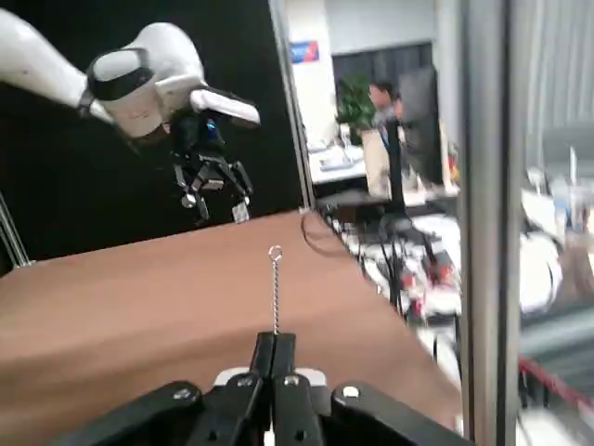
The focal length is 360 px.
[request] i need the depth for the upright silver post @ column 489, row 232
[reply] Approximately 25.3 centimetres.
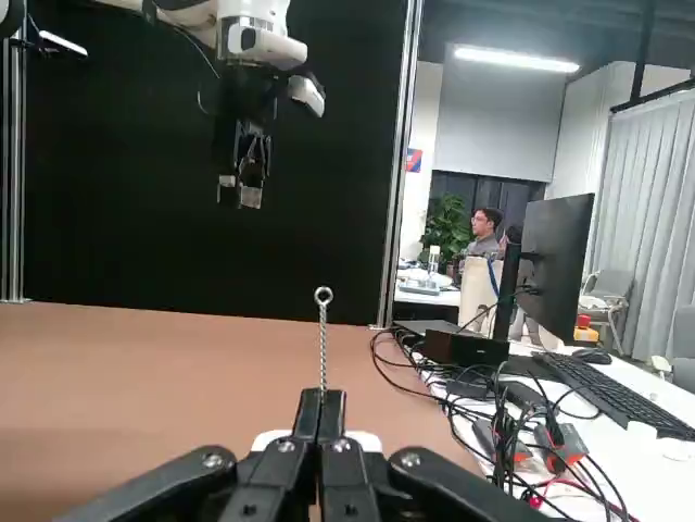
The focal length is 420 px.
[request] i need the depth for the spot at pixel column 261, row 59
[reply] Approximately 42.1 centimetres.
